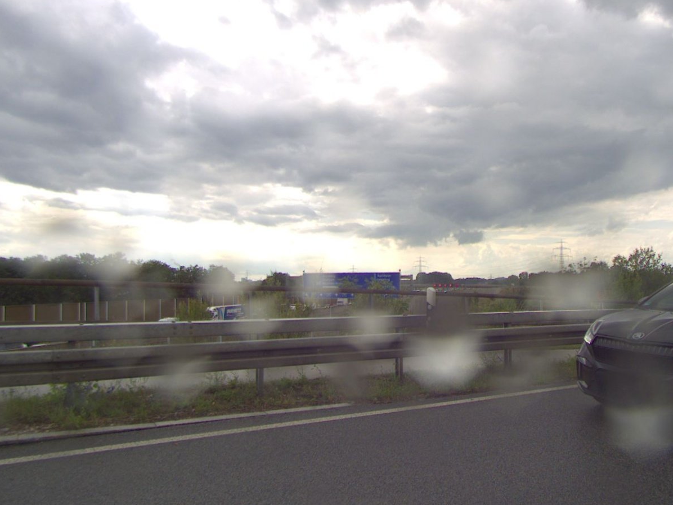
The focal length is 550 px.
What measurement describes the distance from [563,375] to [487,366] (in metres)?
1.10

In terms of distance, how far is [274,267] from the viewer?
473 inches

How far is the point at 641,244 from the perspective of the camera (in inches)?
2531

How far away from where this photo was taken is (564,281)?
58746mm

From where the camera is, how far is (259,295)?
451 inches

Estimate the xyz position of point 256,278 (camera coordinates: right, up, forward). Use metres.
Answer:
(-1.63, -0.52, 11.51)

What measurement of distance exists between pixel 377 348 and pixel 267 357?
4.76ft

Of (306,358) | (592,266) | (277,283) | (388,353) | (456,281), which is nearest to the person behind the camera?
(306,358)

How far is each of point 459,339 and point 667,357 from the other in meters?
2.64

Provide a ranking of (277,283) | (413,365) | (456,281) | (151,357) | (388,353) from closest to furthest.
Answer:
(151,357) < (388,353) < (413,365) < (277,283) < (456,281)

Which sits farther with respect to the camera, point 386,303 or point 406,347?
point 386,303

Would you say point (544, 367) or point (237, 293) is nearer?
point (544, 367)

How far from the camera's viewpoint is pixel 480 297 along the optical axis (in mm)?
13921

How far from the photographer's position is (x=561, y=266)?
197 ft

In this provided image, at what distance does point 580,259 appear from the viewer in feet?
197

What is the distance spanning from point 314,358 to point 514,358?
12.5ft

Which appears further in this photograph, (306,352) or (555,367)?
(555,367)

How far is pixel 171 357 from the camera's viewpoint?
6043mm

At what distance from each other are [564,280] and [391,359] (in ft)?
193

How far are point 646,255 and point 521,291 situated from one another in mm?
59113

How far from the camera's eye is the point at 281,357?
21.1 ft

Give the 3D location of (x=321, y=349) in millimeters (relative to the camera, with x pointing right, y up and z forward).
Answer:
(-181, -1132, 6703)

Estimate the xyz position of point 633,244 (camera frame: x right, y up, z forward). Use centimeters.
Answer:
(3586, 103, 6494)
